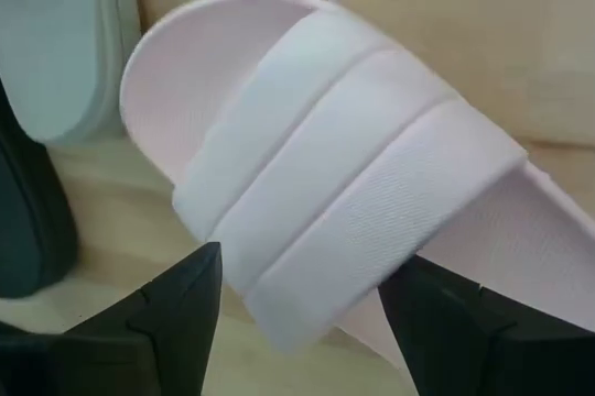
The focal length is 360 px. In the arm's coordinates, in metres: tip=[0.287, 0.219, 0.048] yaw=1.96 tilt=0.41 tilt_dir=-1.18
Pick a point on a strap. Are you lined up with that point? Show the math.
Strap: at (365, 209)
Where the gripper would land: (308, 258)
Gap right in the image ≈ 0.015 m
Gap up in the image ≈ 0.018 m
Image right, in the arm's axes = (cos(yaw), sin(yaw)) = (cos(1.96), sin(1.96)) = (-0.379, 0.925)
Image up, in the arm's axes = (-sin(yaw), cos(yaw)) = (-0.925, -0.379)
Move = gap right × image right + gap up × image up = 0.015 × (-0.379, 0.925) + 0.018 × (-0.925, -0.379) = (-0.022, 0.007) m
Target = tip + move = (0.287, 0.219) + (-0.022, 0.007) = (0.265, 0.226) m
Length of the move = √((-0.022)² + 0.007²) = 0.023 m
Lined up (within 0.02 m)? 0.023 ≥ 0.02, so no
